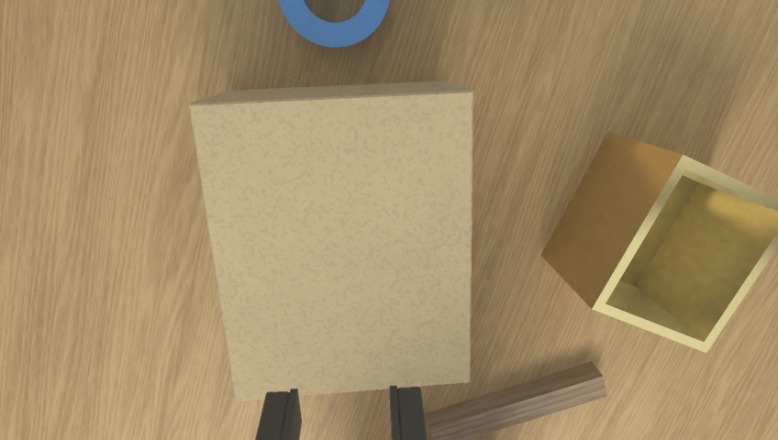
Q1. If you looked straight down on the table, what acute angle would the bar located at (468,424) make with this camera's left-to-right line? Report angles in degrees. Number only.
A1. 17

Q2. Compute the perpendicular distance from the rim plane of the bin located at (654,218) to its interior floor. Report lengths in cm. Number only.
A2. 6.6

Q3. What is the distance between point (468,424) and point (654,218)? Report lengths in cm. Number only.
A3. 18.0

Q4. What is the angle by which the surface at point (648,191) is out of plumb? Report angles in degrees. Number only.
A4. 0

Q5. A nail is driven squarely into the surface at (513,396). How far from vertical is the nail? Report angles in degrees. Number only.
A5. 90

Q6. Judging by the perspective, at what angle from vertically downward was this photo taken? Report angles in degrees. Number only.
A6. 19

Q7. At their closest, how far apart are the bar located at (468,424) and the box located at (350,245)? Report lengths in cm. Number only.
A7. 7.1

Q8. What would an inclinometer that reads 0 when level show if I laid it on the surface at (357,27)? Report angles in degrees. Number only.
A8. 0

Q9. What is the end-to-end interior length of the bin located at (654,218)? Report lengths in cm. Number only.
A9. 7.3

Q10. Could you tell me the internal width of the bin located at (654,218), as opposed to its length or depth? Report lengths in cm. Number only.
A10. 6.1

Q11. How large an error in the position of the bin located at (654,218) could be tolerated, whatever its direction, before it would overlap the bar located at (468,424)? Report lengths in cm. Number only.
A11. 5.5

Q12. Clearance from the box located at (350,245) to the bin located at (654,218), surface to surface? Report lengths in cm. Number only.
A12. 6.1

